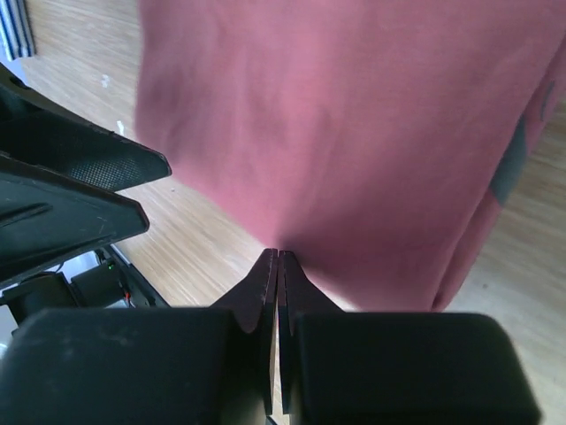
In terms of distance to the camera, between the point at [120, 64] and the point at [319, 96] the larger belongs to the point at [120, 64].
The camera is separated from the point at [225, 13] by 148 mm.
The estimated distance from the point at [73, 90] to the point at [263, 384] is 431 mm.
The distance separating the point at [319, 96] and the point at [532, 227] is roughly 82 mm.
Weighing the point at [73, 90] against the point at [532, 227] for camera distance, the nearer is the point at [532, 227].
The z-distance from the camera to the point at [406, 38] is 101 mm.
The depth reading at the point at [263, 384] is 66 mm.
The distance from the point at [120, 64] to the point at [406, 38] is 251 mm.
